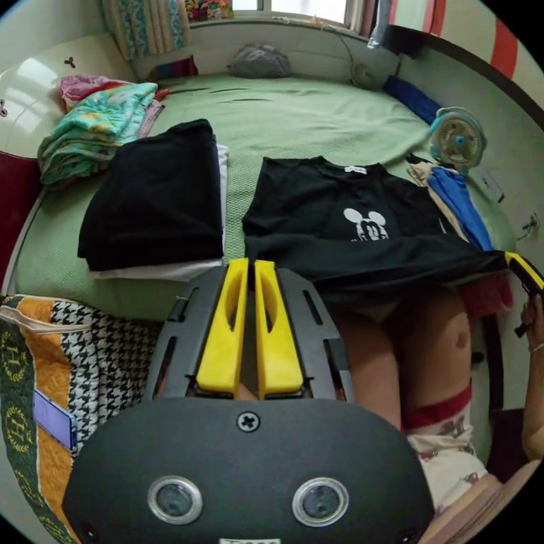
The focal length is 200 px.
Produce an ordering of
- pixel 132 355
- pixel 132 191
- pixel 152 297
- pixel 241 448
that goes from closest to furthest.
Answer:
pixel 241 448 → pixel 132 191 → pixel 152 297 → pixel 132 355

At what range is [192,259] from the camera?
0.344 metres

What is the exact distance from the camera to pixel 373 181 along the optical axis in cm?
49.6

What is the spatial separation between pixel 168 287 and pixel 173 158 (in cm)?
27.2

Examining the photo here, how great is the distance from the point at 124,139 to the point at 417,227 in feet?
2.941

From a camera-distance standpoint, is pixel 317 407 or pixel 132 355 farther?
pixel 132 355

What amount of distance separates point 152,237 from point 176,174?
143 millimetres

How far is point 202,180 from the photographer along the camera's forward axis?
1.177ft

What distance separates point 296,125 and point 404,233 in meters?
0.517

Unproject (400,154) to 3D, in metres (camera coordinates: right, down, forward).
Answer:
(0.478, -0.420, 0.560)

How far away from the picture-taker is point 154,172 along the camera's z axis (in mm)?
322

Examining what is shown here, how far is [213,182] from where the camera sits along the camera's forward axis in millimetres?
376

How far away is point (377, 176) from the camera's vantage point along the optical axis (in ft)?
1.649

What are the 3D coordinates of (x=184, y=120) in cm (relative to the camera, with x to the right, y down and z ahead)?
(-33.6, -60.6, 59.8)

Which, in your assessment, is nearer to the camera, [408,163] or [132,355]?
[132,355]

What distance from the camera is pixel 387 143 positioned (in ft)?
2.025

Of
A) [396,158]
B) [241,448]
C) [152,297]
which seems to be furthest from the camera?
[396,158]

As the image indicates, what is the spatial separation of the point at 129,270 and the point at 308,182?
0.451 meters

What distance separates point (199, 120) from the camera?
14.55 inches

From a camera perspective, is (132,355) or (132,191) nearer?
(132,191)

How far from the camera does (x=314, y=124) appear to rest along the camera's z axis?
61.8 cm

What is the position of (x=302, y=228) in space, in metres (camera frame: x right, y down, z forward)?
(0.067, -0.093, 0.419)

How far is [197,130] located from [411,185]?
64.1 cm
